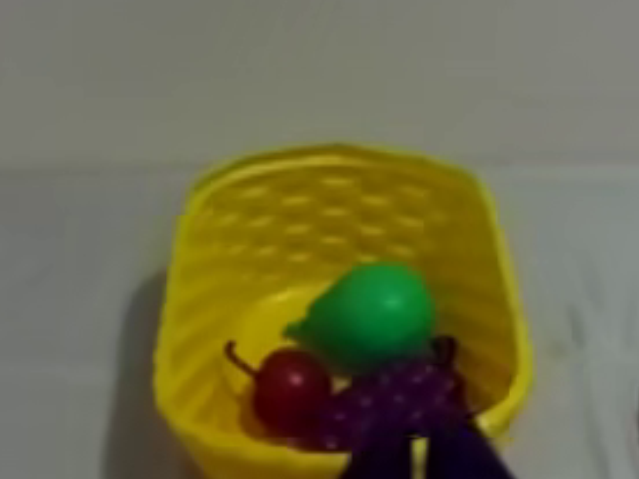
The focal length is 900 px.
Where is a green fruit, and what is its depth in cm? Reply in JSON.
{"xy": [369, 325], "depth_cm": 53.3}
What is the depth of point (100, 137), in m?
0.723
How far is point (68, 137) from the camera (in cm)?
72.2
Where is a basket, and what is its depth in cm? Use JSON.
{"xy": [297, 214], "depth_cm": 58.7}
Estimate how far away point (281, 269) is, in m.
0.597
